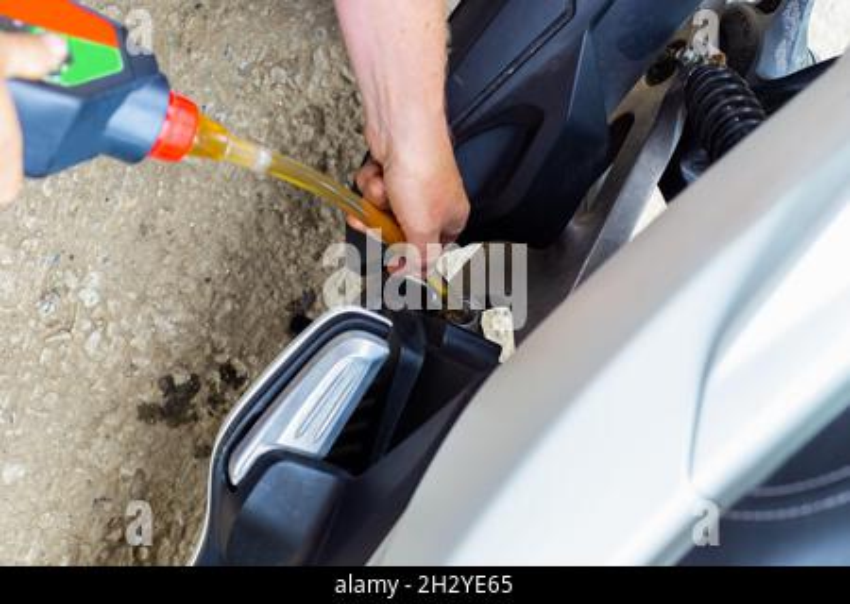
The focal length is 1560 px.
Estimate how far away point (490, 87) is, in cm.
130.0
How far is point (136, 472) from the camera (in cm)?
146.2
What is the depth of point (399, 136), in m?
1.218
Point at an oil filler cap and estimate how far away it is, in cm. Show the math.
Position in the image: (178, 129)
Endpoints: (167, 161), (187, 99)
Apparent size = sqrt((187 - 167)**2 + (161 - 99)**2) = 65 px
Real size ~ 4.3 cm
Distance = focal length * real size / apparent size = 1560 * 4.3 / 65 = 103.2 cm
